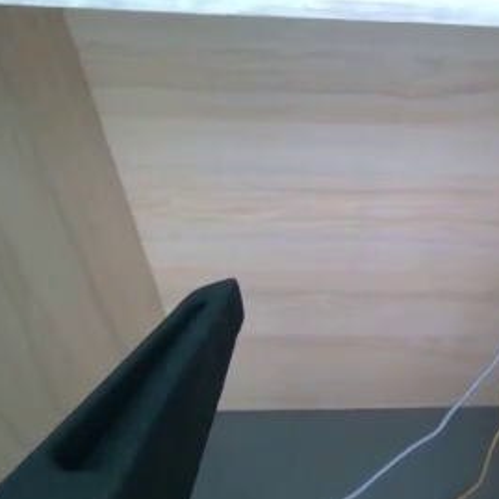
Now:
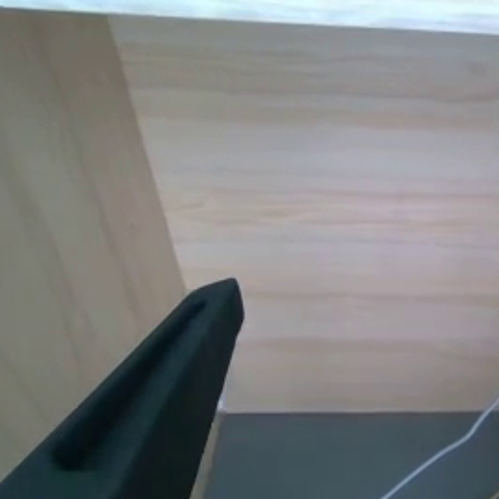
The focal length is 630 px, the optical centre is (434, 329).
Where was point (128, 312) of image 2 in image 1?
[92, 309]
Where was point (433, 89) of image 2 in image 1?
[393, 86]
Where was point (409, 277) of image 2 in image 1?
[379, 273]
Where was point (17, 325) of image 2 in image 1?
out of view
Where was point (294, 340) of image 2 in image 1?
[267, 337]
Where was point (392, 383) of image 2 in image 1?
[367, 379]
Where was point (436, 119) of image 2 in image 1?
[398, 115]
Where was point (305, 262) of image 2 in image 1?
[274, 259]
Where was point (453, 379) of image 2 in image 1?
[428, 375]
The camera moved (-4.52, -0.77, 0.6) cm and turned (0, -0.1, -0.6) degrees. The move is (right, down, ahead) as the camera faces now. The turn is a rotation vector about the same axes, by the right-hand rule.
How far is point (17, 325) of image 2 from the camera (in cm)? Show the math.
Match in image 1: out of view, so can't triangulate
Depth ≈ 51.6 cm
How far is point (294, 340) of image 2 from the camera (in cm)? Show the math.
Match in image 1: (267, 337)
Lens distortion: small
Without the rotation = (267, 337) rotated by (0, 0.1, 0.6) degrees = (268, 335)
Disparity in x = 268 − 294 = -26 px
Pixels from centre = 268 − 434 = -166 px
Depth = (focal length × move right − pixels from centre × move ahead) / disparity = (630 × (-4.52) − (-166) × 0.6) / (-26) = (-2847.6 − (-99.6)) / (-26) = -2748 / (-26) = 105.7 cm
